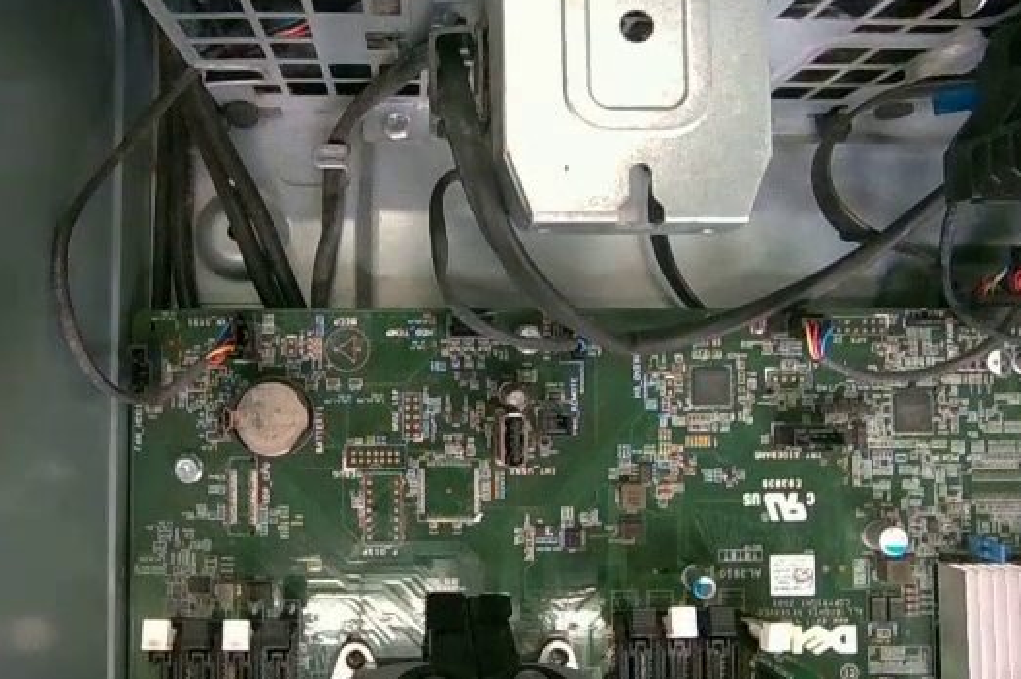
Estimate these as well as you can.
Which way does the coin battery seen at (x=270, y=418) travel if it's shoved inward, toward the photo's middle, right or left?
Right
Towing the coin battery seen at (x=270, y=418) and the grey drive cage away from the lens together, is the grey drive cage the trailing one?
Yes
If a person has spotted the coin battery seen at (x=270, y=418), is looking rightward in the picture the right advice for finding the grey drive cage?
Yes
If a torch held at the camera lights two identical objects, which ends up lit more weakly, the coin battery seen at (x=270, y=418) or the grey drive cage?
The coin battery
If you read the image row by row starting at the top edge, which of the coin battery seen at (x=270, y=418) or the grey drive cage comes up first?
The grey drive cage
